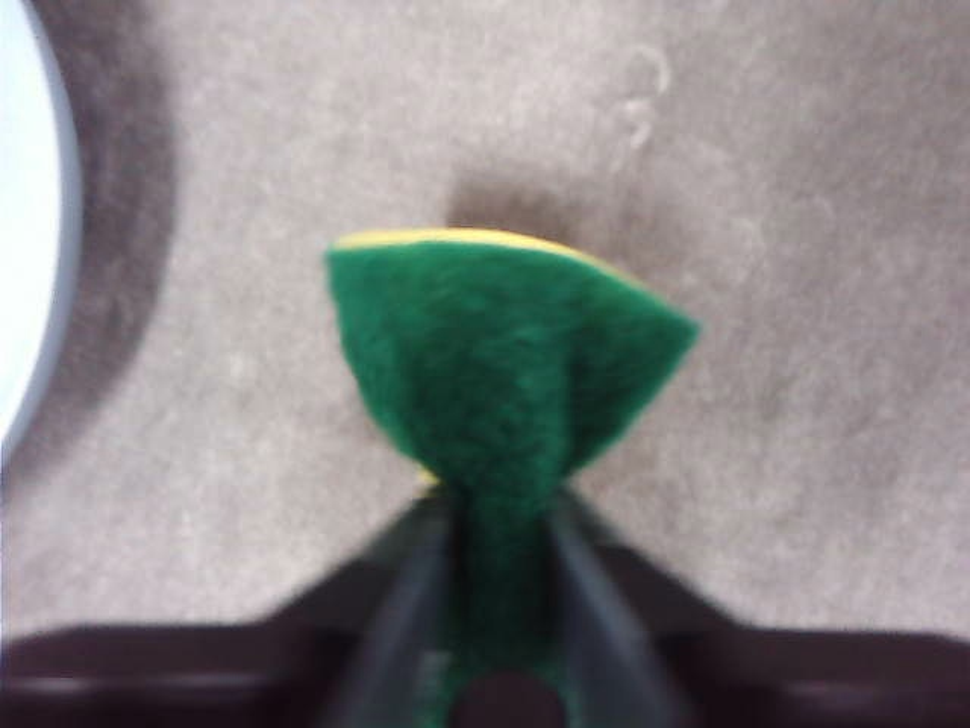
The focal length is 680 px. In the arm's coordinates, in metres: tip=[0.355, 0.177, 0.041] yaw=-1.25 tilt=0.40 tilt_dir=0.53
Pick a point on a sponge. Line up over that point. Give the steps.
Sponge: pixel (500, 364)
Going straight down, the gripper lands at: (506, 471)
Offset right in the picture ≈ 0.001 m
Offset up in the picture ≈ 0.025 m
Picture right, in the arm's axes = (cos(yaw), sin(yaw)) = (cos(-1.25), sin(-1.25)) = (0.315, -0.949)
Picture up, in the arm's axes = (-sin(yaw), cos(yaw)) = (0.949, 0.315)
Move = offset right × picture right + offset up × picture up = 0.001 × (0.315, -0.949) + 0.025 × (0.949, 0.315) = (0.024, 0.007) m
Target = tip + move = (0.355, 0.177) + (0.024, 0.007) = (0.379, 0.184) m
Length of the move = √(0.024² + 0.007²) = 0.025 m
Lined up before moving (within 0.02 m)? 0.025 ≥ 0.02, so no
